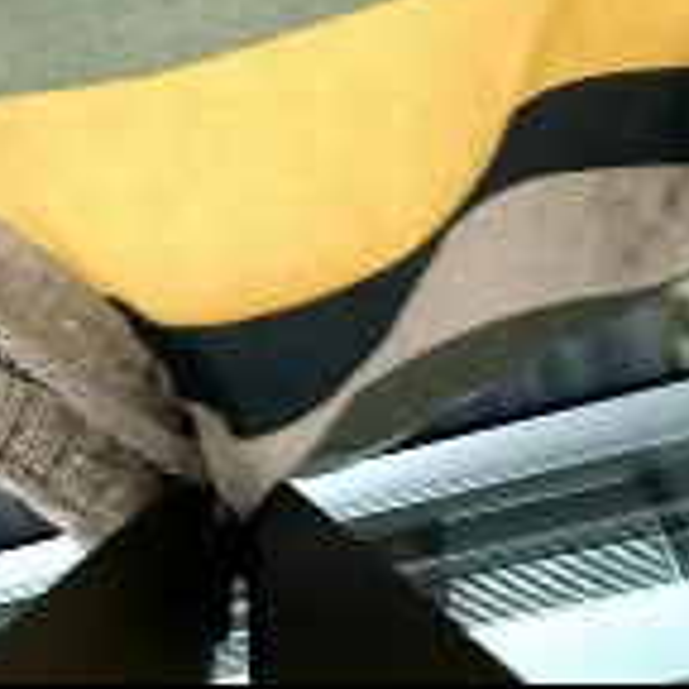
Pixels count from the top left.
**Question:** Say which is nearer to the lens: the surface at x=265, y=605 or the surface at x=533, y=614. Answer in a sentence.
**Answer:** That would be the surface at x=265, y=605.

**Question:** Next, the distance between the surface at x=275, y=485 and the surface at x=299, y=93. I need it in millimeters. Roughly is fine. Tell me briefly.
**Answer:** approx 67 mm

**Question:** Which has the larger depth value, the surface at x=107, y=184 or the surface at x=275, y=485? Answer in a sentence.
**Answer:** The more distant is the surface at x=107, y=184.

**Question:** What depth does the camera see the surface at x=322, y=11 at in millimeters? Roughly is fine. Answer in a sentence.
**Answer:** The depth is 177 mm.

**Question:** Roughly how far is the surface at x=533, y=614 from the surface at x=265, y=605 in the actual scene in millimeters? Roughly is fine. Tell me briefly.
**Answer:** ~120 mm

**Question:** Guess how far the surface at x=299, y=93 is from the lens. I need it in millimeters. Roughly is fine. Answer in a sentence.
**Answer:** The surface at x=299, y=93 sits about 180 mm away.

